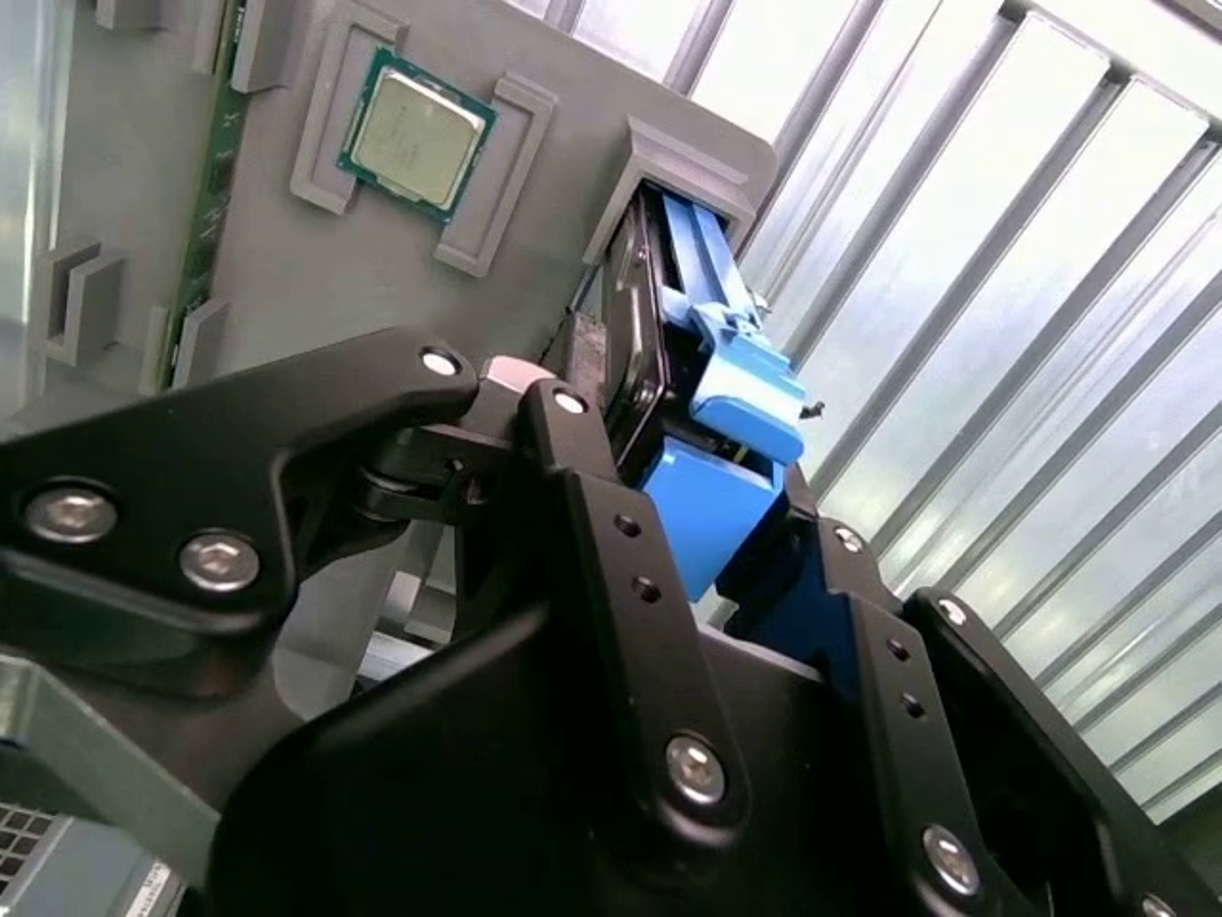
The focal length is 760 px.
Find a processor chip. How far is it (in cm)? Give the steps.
Position in the image: (417, 132)
Edge pixels: (358, 106), (473, 165)
Size in pixels = √((473 − 358)² + (165 − 106)²) = 129 px
True size ≈ 3.7 cm
Depth = focal length × true size / size in pixels = 760 × 3.7 / 129 = 21.8 cm
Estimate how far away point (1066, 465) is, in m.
0.297
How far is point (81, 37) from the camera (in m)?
0.222
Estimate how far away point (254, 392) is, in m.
0.085
